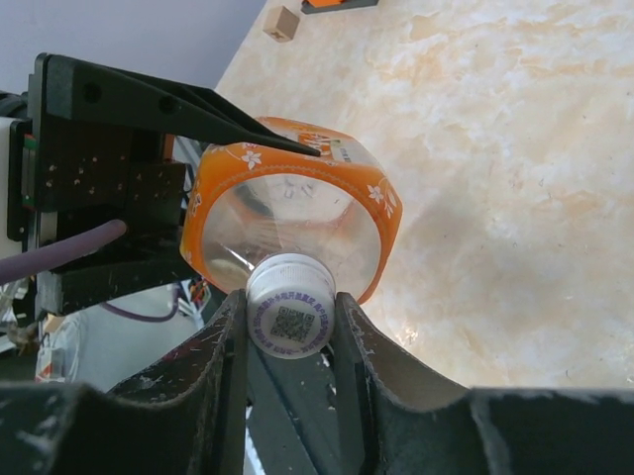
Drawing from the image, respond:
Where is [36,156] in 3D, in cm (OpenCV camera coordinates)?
(-10.7, -3.1, 15.9)

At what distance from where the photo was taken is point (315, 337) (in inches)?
5.31

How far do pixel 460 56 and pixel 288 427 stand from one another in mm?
354

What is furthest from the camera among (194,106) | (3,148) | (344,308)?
(194,106)

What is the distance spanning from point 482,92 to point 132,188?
27.6 cm

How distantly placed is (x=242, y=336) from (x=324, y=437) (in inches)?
11.45

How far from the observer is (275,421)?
38.7 cm

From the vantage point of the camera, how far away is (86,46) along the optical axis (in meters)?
0.609

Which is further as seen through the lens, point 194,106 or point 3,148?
point 194,106

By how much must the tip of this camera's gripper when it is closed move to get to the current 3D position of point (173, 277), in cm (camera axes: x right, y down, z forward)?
(-6.4, -0.2, 6.2)

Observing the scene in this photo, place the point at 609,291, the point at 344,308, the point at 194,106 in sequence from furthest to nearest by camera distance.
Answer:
the point at 609,291, the point at 194,106, the point at 344,308

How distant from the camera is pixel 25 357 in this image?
5.696 ft

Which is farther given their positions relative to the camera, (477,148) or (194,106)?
(477,148)

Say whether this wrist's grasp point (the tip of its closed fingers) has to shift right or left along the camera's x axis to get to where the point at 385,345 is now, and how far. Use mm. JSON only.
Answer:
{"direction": "right", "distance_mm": 23}

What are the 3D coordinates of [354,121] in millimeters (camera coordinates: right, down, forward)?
(37, -118, 436)

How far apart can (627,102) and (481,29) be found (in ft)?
0.453

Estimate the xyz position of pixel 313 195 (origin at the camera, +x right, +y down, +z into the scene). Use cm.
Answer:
(-0.2, -1.7, 17.6)

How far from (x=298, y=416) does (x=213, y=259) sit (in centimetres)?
24.5

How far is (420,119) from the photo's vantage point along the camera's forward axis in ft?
1.242

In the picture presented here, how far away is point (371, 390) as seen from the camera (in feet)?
0.225

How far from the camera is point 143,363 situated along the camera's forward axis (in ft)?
1.922

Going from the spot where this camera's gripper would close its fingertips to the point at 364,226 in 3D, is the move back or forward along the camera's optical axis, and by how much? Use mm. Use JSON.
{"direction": "forward", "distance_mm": 32}

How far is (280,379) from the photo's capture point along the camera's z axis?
0.402 metres

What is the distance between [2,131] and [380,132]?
313 millimetres

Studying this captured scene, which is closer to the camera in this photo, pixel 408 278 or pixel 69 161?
pixel 69 161

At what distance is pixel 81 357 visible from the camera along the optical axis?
0.741m

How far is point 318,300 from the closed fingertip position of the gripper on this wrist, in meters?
0.021
